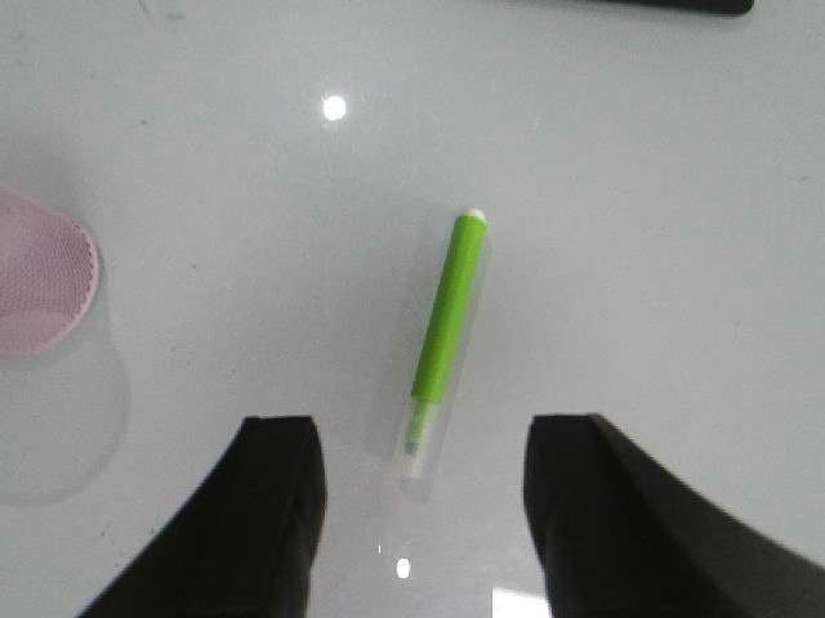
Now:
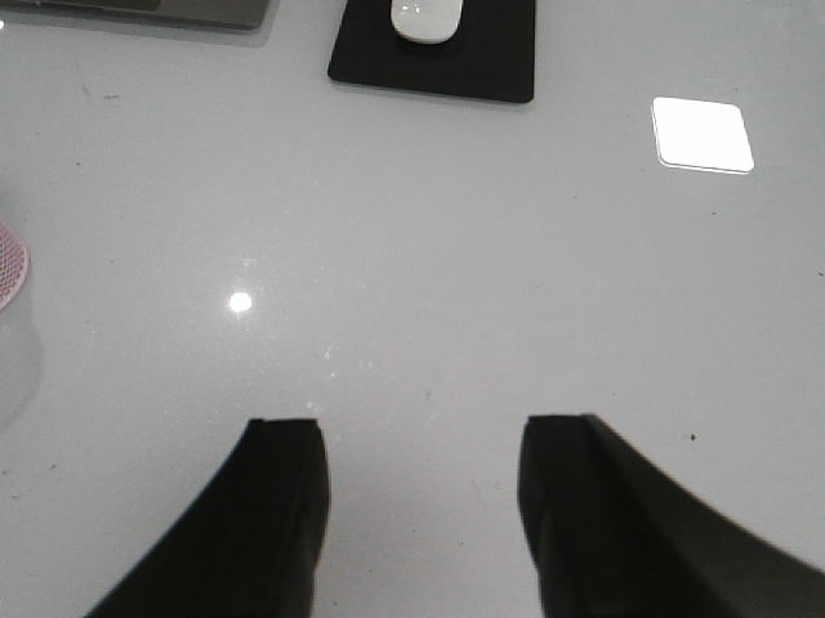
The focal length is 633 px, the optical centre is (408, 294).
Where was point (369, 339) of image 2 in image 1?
[490, 388]
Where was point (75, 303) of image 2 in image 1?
[156, 319]
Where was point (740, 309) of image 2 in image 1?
out of view
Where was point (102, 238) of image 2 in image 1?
[179, 232]
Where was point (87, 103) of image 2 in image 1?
[147, 27]
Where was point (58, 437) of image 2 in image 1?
[151, 485]
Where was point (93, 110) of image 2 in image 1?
[155, 37]
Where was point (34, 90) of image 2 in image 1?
[84, 6]
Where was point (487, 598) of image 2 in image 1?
out of view
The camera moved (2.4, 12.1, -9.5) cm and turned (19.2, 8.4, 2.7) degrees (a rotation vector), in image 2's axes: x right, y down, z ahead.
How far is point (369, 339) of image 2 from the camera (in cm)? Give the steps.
In image 1: (490, 388)
Lens distortion: small
With the camera's turn undone = (490, 388) rotated by (-19.2, -8.4, -2.7) degrees = (410, 621)
Disparity in y = 621 - 339 = 282 px
Pixels from centre = 621 - 294 = 327 px
Depth = (focal length * move down - pixels from centre * move ahead) / disparity = (633 * 12.1 - 327 * (-9.5)) / 282 = (7659.3 - (-3106.5)) / 282 = 10765.8 / 282 = 38.2 cm
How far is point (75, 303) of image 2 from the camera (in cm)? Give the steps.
In image 1: (156, 319)
Lens distortion: small
With the camera's turn undone = (156, 319) rotated by (-19.2, -8.4, -2.7) degrees = (21, 571)
Disparity in y = 571 - 303 = 268 px
Pixels from centre = 571 - 294 = 277 px
Depth = (focal length * move down - pixels from centre * move ahead) / disparity = (633 * 12.1 - 277 * (-9.5)) / 268 = (7659.3 - (-2631.5)) / 268 = 10290.8 / 268 = 38.4 cm
